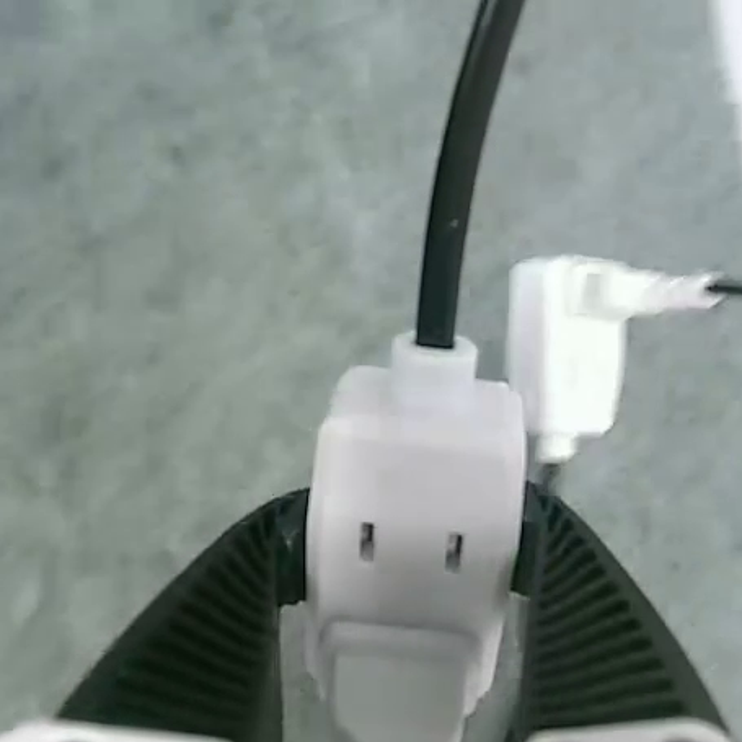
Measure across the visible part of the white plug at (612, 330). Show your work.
Real size ≈ 4.9 cm
Edges: (608, 428), (616, 263)
Size in the image = √((616 - 608)² + (428 - 263)²) = 165 px
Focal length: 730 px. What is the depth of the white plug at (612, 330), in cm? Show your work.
Distance = focal length · real size / size in the image = 730 · 4.9 / 165 = 21.7 cm
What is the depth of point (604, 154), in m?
0.235
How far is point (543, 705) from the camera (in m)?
0.083
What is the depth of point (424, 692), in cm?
12.1
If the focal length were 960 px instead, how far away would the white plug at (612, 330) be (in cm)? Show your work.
Distance = focal length · real size / size in the image = 960 · 4.9 / 165 = 28.5 cm
